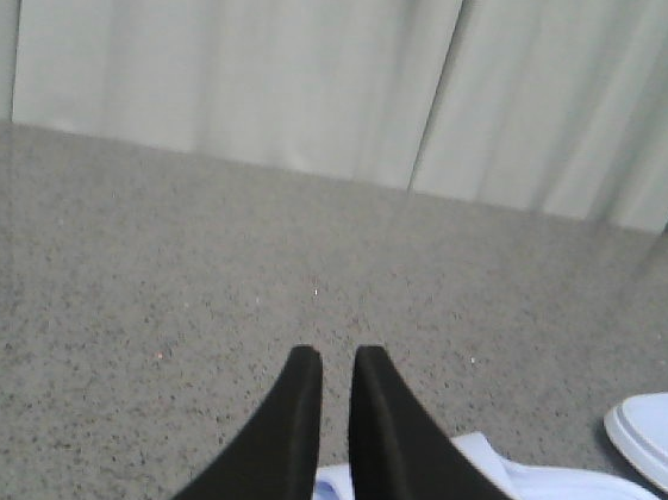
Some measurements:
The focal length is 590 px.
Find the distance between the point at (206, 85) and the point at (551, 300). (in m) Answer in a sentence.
The segment joining the point at (206, 85) and the point at (551, 300) has a length of 0.409 m.
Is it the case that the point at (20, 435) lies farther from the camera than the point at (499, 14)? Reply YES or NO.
NO
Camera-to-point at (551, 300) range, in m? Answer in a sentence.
Measured from the camera, the point at (551, 300) is 0.554 m away.
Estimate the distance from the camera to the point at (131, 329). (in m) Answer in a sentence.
The point at (131, 329) has a depth from the camera of 0.372 m.
